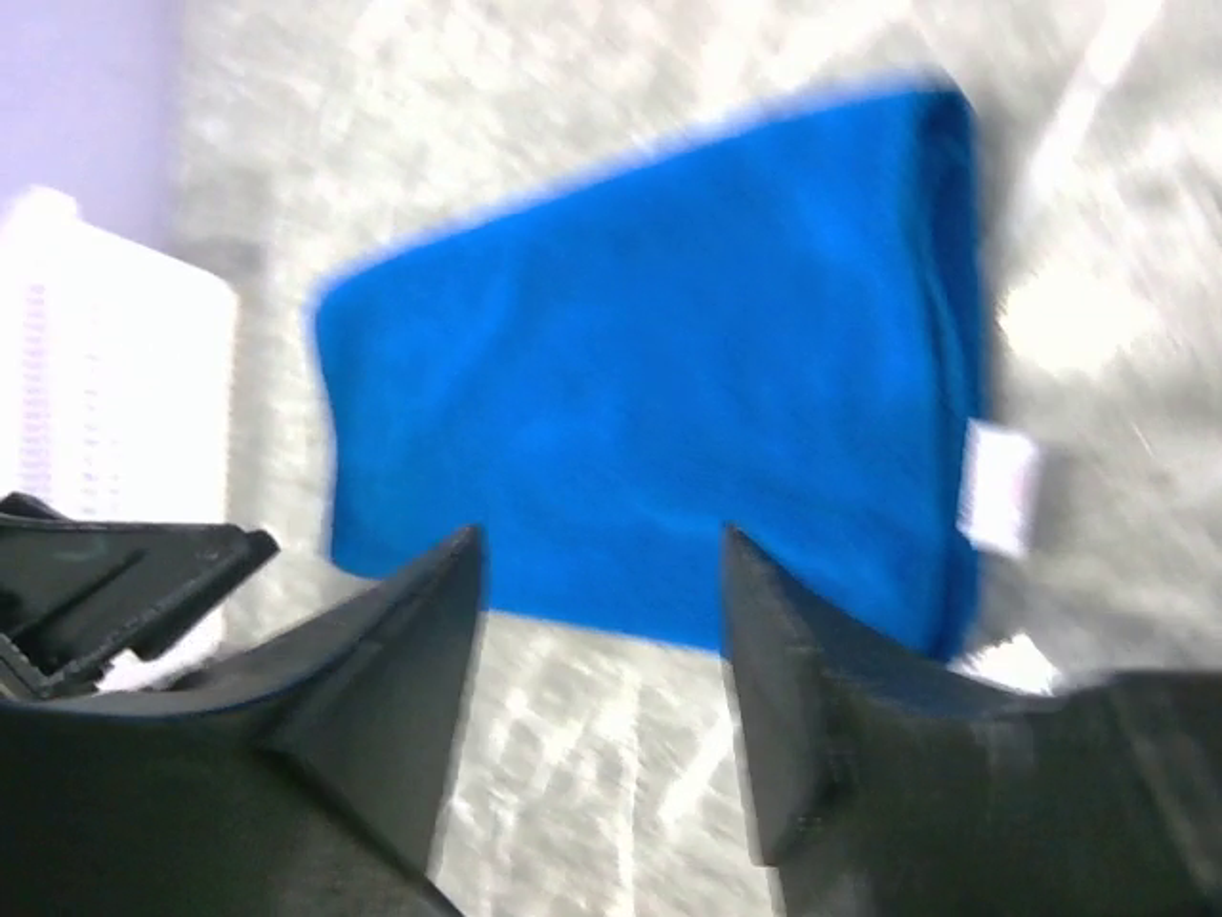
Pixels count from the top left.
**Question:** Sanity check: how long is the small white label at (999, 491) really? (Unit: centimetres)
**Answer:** 2.9 cm

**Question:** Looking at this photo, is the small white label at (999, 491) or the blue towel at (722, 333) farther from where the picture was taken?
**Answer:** the blue towel

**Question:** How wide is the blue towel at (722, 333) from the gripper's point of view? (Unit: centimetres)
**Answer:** 15.3 cm

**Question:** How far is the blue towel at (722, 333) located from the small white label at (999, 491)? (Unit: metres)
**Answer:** 0.088 m

